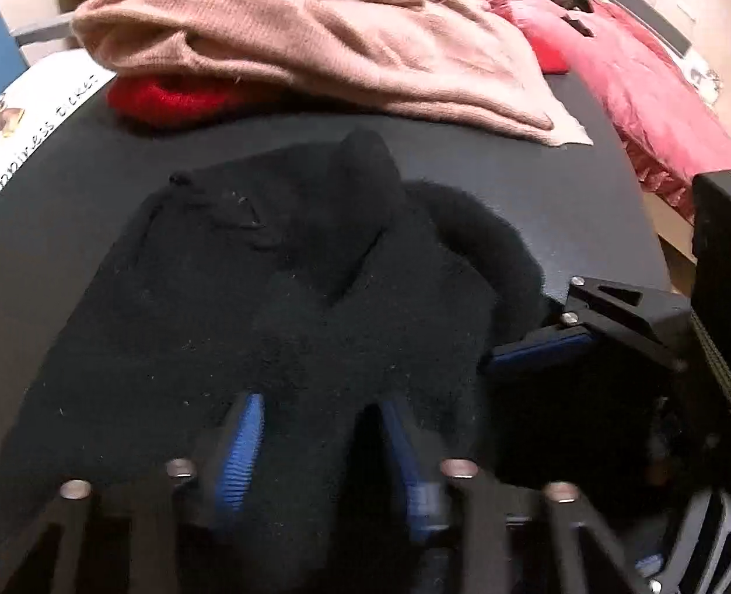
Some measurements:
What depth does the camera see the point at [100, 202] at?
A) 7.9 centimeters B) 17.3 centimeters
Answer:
B
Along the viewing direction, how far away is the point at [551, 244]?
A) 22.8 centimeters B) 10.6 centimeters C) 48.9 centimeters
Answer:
A
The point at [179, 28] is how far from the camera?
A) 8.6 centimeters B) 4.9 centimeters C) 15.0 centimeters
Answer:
C
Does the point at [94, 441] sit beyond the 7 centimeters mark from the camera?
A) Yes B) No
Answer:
A
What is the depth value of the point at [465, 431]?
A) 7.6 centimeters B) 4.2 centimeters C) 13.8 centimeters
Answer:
C
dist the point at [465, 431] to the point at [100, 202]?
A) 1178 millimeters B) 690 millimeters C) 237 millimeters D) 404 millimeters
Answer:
C
